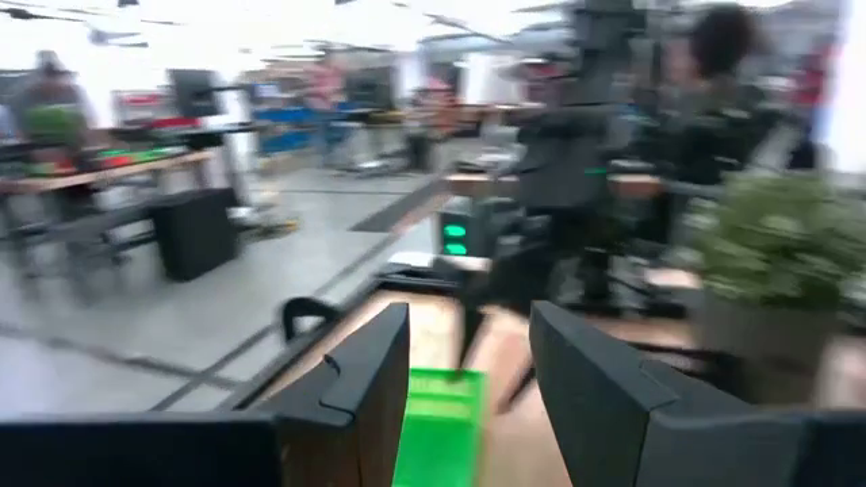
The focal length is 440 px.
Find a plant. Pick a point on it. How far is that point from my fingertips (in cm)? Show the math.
Where the fingertips would meet: at (476, 323), depth: about 11.0 cm
Plant: at (774, 254), depth: about 40.7 cm
Ahead = object depth - fingertip depth = 40.7 - 11.0 = 29.7 cm
Right of the fingertips: about 30.8 cm
Down from the fingertips: about -1.2 cm
Straight-line distance = sqrt(ahead^2 + right^2 + down^2) = sqrt(29.7^2 + 30.8^2 + (-1.2)^2) = 42.8 cm
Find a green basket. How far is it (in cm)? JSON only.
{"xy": [440, 440], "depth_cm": 43.4}
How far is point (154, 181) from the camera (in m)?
3.502
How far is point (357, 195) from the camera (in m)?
5.106
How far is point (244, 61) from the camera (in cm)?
483.2
